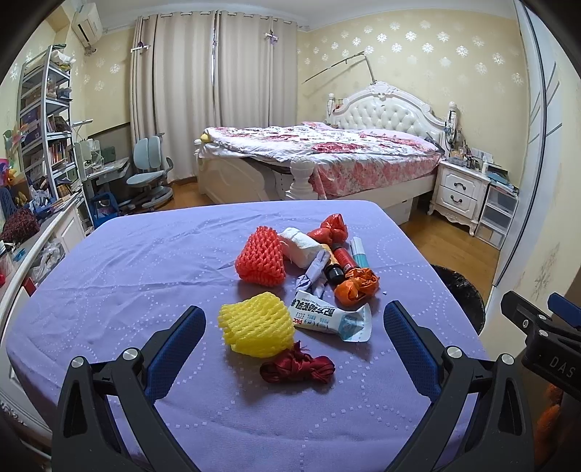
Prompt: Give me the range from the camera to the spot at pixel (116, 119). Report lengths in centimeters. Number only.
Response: 133.1

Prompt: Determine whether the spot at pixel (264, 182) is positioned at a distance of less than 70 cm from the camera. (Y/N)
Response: N

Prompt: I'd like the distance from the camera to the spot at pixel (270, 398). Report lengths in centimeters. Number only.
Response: 20.6

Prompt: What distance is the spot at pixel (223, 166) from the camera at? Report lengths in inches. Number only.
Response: 53.7

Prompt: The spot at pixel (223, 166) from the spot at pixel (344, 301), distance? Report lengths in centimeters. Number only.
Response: 131.8

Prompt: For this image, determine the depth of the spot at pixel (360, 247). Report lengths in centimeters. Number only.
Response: 40.4

